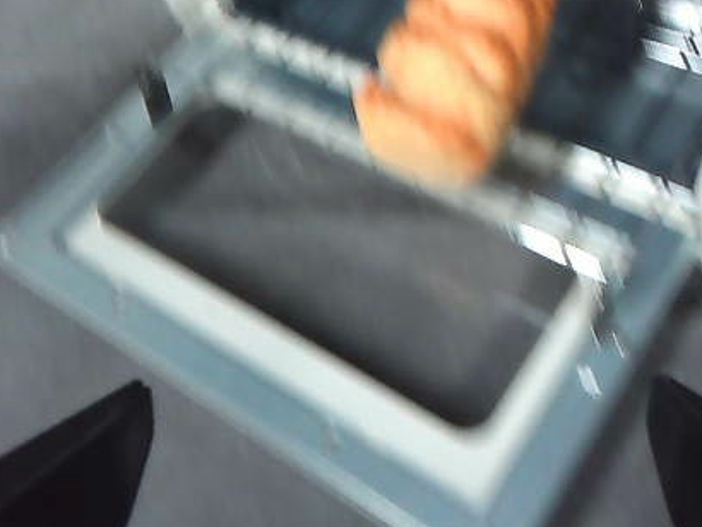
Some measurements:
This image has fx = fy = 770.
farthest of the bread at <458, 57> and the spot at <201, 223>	the spot at <201, 223>
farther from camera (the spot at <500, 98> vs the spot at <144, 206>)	the spot at <144, 206>
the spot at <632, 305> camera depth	32.2 cm
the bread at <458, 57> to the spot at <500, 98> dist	2.2 cm
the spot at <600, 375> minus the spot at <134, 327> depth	-4.8 cm
